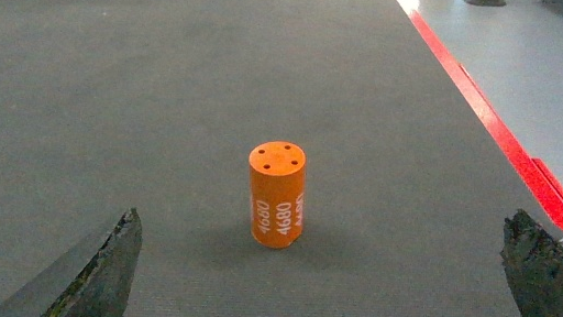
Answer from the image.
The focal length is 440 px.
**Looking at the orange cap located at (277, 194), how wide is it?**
4.2 centimetres

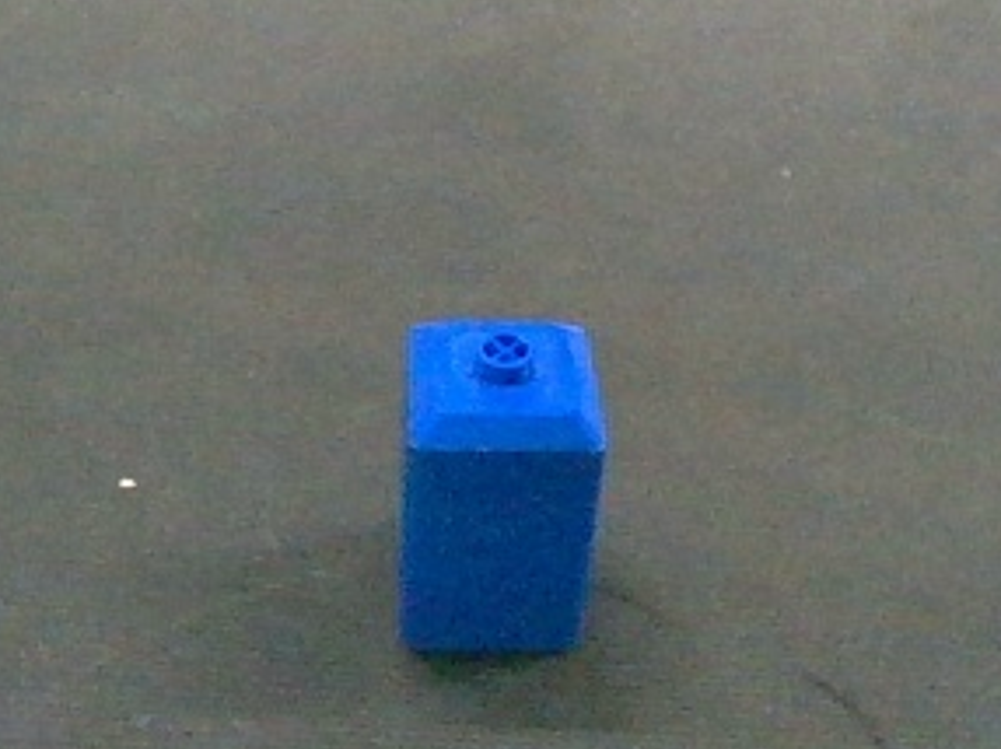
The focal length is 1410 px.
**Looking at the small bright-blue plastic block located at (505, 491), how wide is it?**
4.5 centimetres

